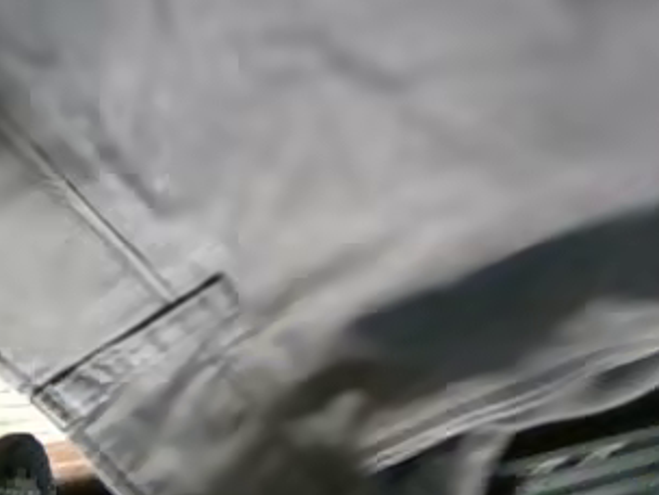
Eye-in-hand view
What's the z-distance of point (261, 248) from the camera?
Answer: 172 millimeters
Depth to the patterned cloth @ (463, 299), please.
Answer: no patterned cloth in view
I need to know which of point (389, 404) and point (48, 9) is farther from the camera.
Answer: point (389, 404)
